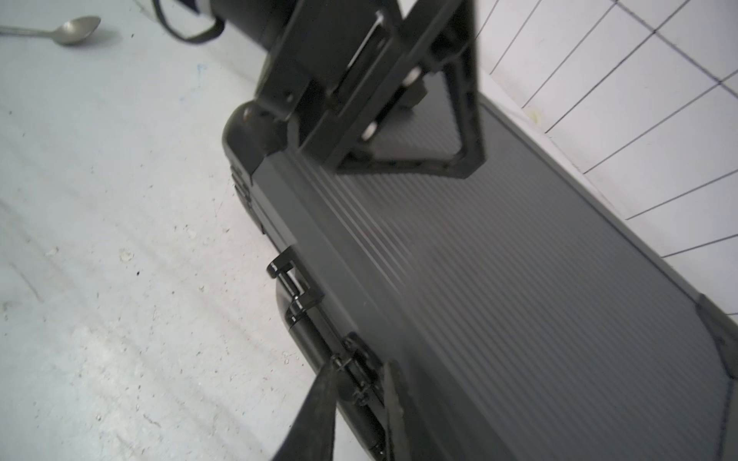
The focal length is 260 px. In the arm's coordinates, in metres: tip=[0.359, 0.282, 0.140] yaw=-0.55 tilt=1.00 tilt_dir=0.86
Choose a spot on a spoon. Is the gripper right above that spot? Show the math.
Spoon: at (75, 29)
Where the gripper would land: (347, 382)
Offset right in the picture ≈ -0.294 m
Offset up in the picture ≈ 0.304 m
Picture right, in the arm's axes = (cos(yaw), sin(yaw)) = (cos(-0.55), sin(-0.55)) = (0.853, -0.523)
Picture up, in the arm's axes = (-sin(yaw), cos(yaw)) = (0.523, 0.853)
Move = offset right × picture right + offset up × picture up = -0.294 × (0.853, -0.523) + 0.304 × (0.523, 0.853) = (-0.092, 0.413) m
New position = tip + move = (0.359, 0.282) + (-0.092, 0.413) = (0.267, 0.695) m
Length of the move = √((-0.092)² + 0.413²) = 0.423 m
Lined up (within 0.02 m)? 0.423 ≥ 0.02, so no
